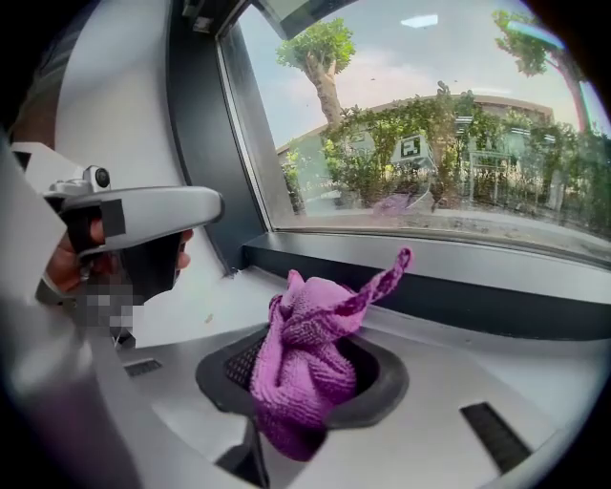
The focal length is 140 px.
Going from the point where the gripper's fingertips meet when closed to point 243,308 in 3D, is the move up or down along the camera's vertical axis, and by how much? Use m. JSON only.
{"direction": "down", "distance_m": 0.037}

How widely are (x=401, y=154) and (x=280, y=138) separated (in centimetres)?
21.9

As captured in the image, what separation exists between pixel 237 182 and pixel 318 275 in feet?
0.810

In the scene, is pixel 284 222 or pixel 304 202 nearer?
pixel 304 202

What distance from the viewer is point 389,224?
0.184m

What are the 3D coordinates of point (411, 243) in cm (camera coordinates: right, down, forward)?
(12.2, -0.7, 14.4)

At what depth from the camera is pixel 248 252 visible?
29.6 cm

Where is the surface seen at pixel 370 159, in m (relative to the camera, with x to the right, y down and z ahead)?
(0.087, -0.119, 0.166)

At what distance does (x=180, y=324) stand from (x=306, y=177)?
0.348m

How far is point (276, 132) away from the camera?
0.778 ft

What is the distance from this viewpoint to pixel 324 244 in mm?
201

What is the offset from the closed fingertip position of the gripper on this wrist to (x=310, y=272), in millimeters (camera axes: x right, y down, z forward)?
(14, -21, 83)

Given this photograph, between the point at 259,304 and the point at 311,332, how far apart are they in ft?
0.503

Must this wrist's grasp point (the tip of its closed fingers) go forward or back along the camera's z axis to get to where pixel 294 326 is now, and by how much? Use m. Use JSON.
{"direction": "back", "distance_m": 0.032}

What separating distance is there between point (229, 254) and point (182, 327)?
0.161 metres

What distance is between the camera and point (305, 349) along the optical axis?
2.82 inches

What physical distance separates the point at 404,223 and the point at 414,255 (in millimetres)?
64

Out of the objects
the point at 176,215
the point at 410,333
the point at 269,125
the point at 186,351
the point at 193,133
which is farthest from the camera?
the point at 269,125

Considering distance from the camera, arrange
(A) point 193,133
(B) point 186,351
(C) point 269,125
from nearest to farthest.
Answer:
(B) point 186,351
(A) point 193,133
(C) point 269,125

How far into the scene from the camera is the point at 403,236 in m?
0.162

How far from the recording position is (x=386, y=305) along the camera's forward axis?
5.24 inches

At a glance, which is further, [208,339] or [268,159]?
[268,159]

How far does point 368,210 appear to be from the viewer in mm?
199

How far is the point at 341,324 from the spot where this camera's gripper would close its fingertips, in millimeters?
47

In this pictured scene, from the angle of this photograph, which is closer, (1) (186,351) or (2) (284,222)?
(1) (186,351)

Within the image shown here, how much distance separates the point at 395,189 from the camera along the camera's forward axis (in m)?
0.161

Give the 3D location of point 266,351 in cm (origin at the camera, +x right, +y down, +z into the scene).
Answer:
(-2.1, 5.6, 6.8)
